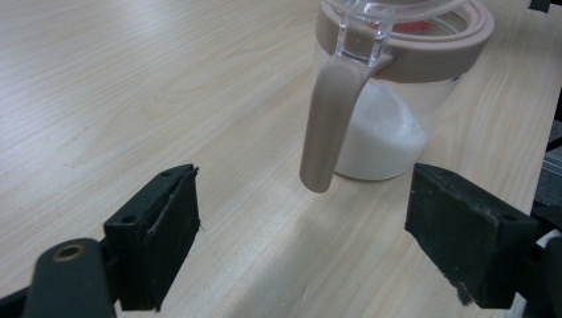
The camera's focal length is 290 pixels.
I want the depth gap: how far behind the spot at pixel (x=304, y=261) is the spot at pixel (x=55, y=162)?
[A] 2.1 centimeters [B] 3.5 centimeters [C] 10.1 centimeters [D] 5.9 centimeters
B
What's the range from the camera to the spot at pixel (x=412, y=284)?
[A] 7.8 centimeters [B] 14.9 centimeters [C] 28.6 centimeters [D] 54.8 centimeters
B
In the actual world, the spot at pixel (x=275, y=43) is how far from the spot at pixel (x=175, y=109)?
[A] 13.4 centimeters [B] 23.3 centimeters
A
